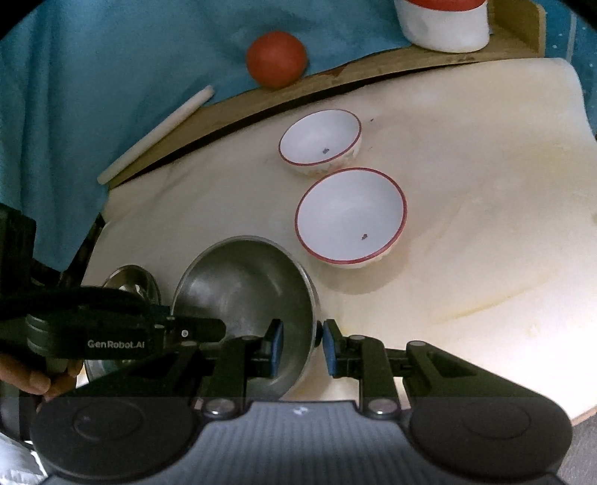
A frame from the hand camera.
<question>What's the camera depth reading for point (x=234, y=323)?
1) 863 mm
2) 308 mm
3) 516 mm
4) 184 mm</question>
<answer>4</answer>
<question>Could you estimate how far point (x=307, y=168) is from the camera?
1) 763 mm
2) 242 mm
3) 430 mm</question>
<answer>2</answer>
<question>i need the depth for point (x=527, y=176)
1) 319 mm
2) 178 mm
3) 570 mm
4) 100 mm</question>
<answer>2</answer>
